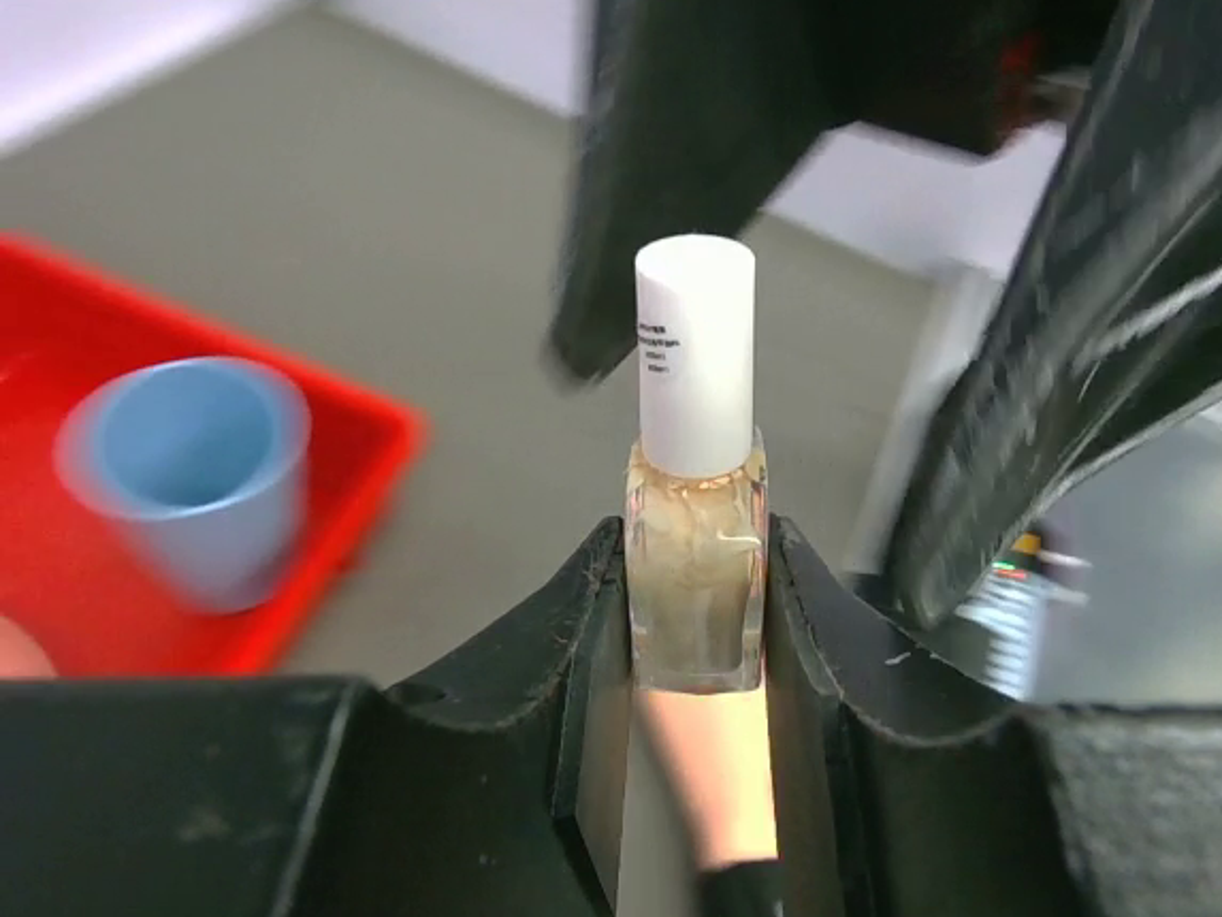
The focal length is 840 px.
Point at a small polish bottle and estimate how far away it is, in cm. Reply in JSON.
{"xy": [698, 461], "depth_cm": 11.3}
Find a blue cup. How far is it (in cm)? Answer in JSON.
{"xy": [186, 451], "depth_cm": 43.0}
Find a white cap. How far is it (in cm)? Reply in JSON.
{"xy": [694, 280], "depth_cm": 9.9}
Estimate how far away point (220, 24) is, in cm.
77.7
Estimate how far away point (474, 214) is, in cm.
70.2
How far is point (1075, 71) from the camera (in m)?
0.14
